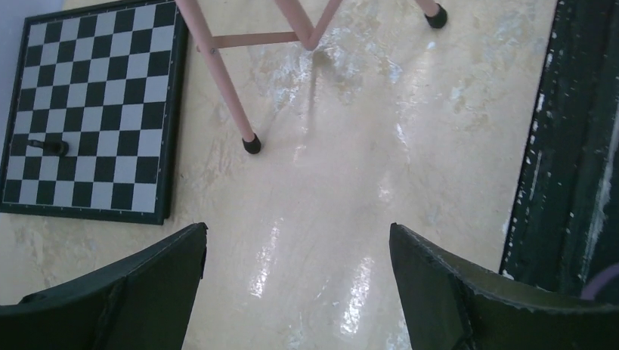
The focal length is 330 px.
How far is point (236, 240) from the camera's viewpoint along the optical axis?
390mm

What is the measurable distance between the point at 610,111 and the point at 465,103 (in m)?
0.120

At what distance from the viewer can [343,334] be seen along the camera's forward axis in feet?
1.108

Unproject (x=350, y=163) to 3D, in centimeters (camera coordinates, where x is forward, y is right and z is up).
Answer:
(36.0, 4.5, 1.2)

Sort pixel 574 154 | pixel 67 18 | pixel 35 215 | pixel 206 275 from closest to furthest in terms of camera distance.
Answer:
pixel 574 154
pixel 206 275
pixel 35 215
pixel 67 18

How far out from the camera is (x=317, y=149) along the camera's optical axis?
37.4 cm

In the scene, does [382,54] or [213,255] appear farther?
[213,255]

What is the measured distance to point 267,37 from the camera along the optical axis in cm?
32.2

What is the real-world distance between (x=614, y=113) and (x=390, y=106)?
19.9cm

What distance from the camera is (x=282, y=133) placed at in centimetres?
39.0

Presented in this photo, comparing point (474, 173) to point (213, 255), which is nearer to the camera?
point (474, 173)

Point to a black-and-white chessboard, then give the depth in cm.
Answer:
(87, 106), 46.6 cm

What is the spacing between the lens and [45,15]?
521 millimetres

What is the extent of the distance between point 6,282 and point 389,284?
1.892ft

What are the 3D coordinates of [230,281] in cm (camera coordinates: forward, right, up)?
(38.6, -9.4, -12.7)

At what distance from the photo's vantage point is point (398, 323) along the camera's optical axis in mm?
323

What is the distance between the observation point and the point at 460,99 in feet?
1.091

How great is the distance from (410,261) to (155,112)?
40.6 centimetres
